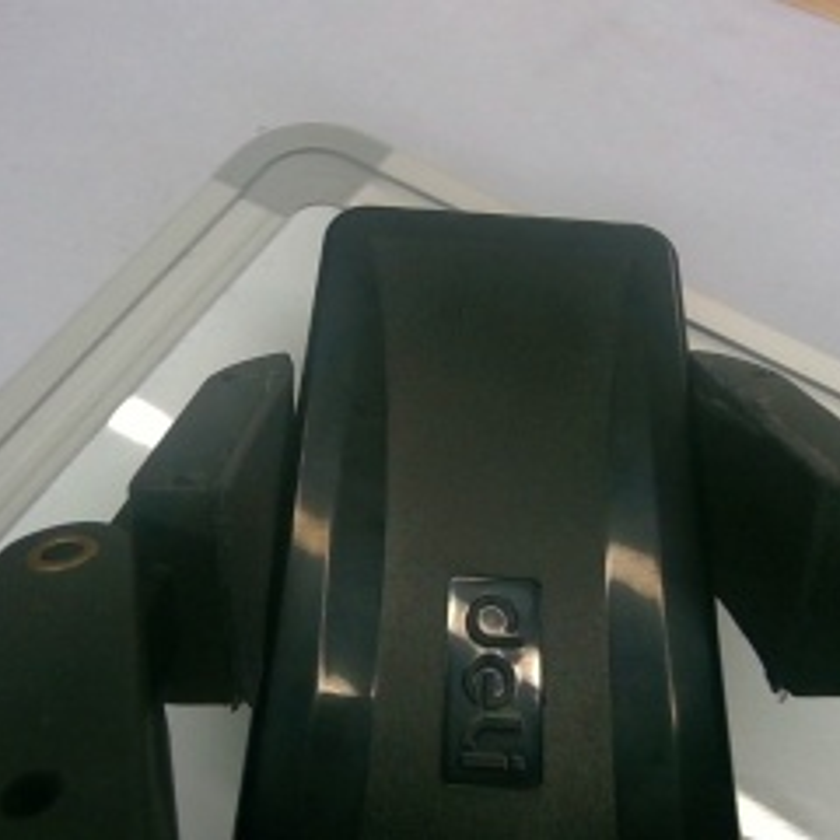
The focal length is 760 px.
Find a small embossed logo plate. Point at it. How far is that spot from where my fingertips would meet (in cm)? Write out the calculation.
Where the fingertips would meet: pixel (492, 464), depth ≈ 11.2 cm
Small embossed logo plate: pixel (491, 677), depth ≈ 7.4 cm
Ahead = object depth - fingertip depth = 7.4 - 11.2 = -3.8 cm
Right of the fingertips ≈ -0.3 cm
Down from the fingertips ≈ 1.9 cm
Total distance = √(ahead² + right² + down²) = √((-3.8)² + (-0.3)² + 1.9²) = 4.3 cm
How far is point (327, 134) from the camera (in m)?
0.151
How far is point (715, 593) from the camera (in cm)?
8.9
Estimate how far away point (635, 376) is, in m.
0.087
